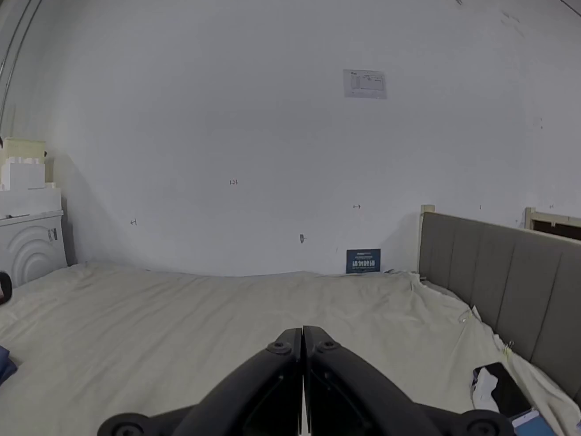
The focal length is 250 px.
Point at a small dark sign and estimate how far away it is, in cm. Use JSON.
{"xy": [358, 259], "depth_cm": 124.1}
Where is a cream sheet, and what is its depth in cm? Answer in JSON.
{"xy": [102, 341], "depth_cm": 49.5}
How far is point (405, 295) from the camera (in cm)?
85.7
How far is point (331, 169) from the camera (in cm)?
119.5
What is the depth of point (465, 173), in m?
1.184
